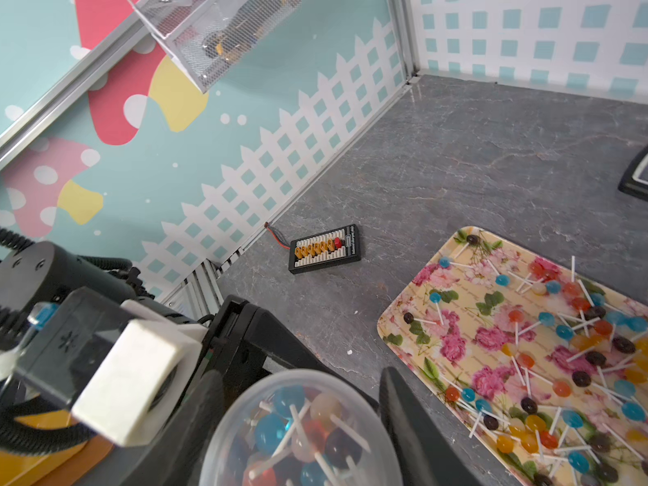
(1) Which horizontal direction should the flowered tray seen at (450,350) be moved so that it is in the centre of the image, not off to one side?
Solution: Left
(2) In this photo, which way must the flowered tray seen at (450,350) travel vertically to reach the black connector board seen at (333,248): up or down?
Solution: Up
(3) The flowered tray seen at (450,350) is fixed in place; which horizontal direction should the black connector board seen at (333,248) be shifted to reach it?
Solution: Right
(4) In terms of distance from the camera, is the flowered tray seen at (450,350) closer or farther than the black connector board seen at (333,248)?
Solution: Closer
(5) Does the width of the black connector board seen at (333,248) exceed 3 cm?
Solution: Yes
